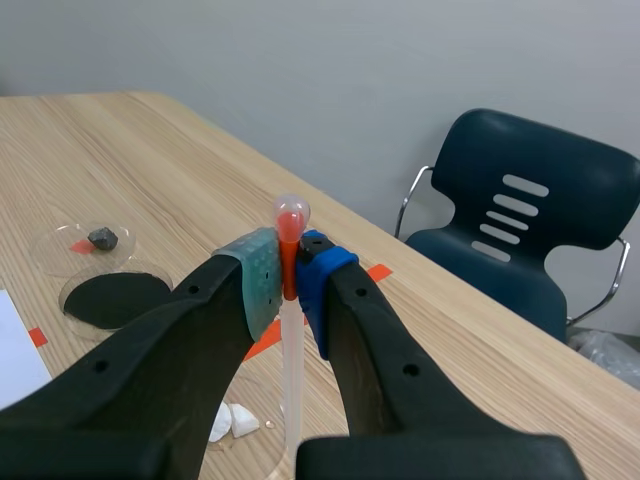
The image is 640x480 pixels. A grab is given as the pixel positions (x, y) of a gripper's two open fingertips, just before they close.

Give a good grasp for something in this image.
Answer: [[63, 246], [140, 240]]

